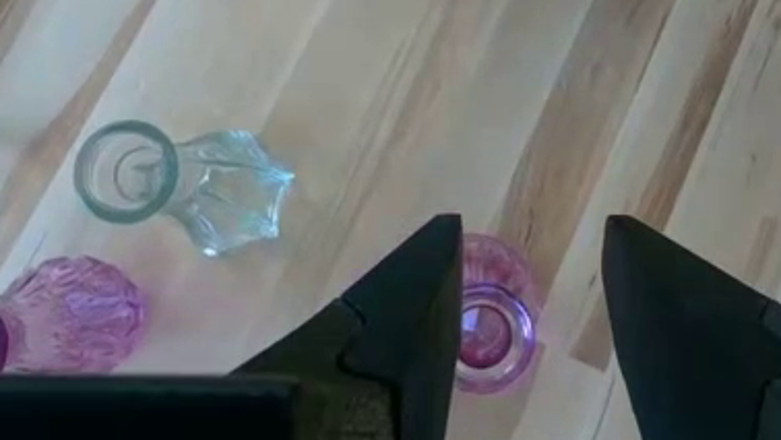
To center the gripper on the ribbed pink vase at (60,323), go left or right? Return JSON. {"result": "left"}
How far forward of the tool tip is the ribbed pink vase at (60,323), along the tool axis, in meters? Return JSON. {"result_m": 0.143}
